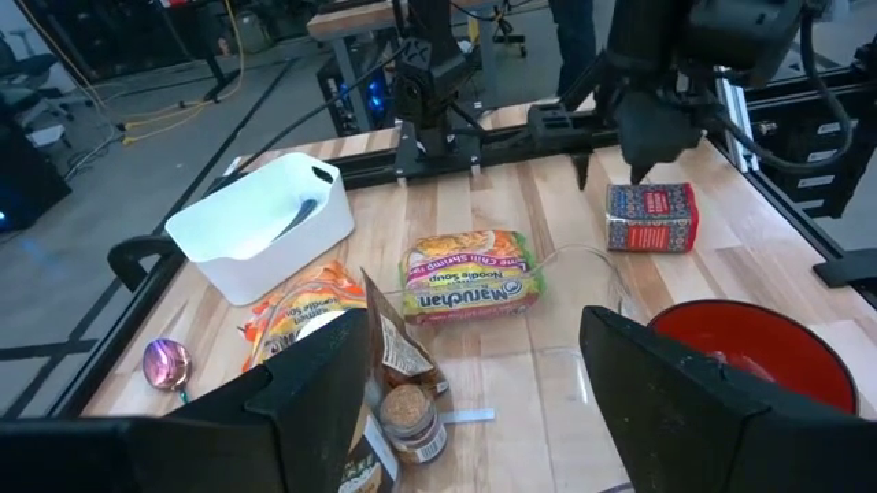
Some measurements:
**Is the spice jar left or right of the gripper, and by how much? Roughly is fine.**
Left 30 millimetres.

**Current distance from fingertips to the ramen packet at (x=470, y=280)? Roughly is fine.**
307 millimetres.

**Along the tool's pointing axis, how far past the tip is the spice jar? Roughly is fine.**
145 millimetres.

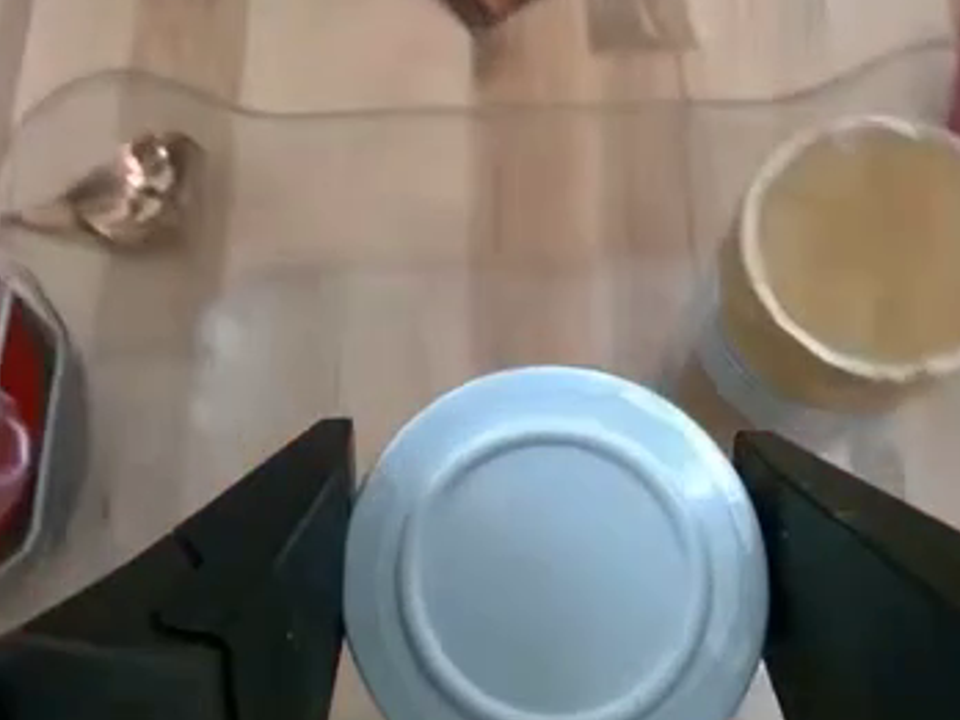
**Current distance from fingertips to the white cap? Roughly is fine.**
22 millimetres.

